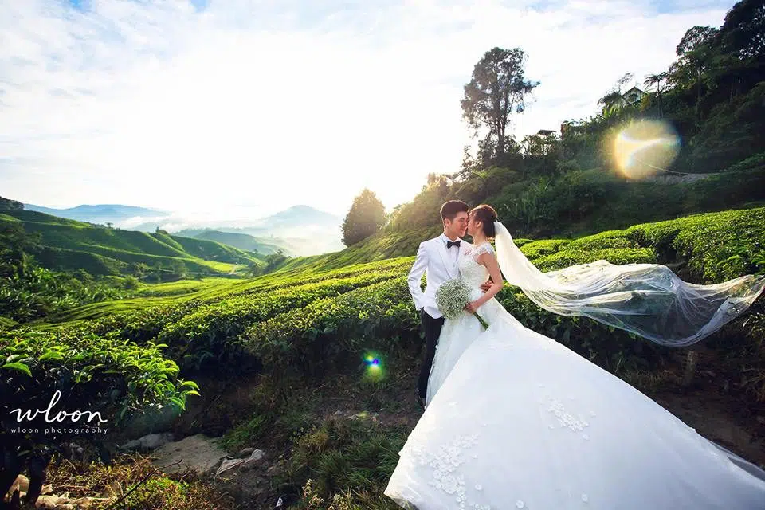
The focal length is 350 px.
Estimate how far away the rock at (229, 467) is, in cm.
452.3
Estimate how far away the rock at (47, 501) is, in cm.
333.2
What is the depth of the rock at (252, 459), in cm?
461.3
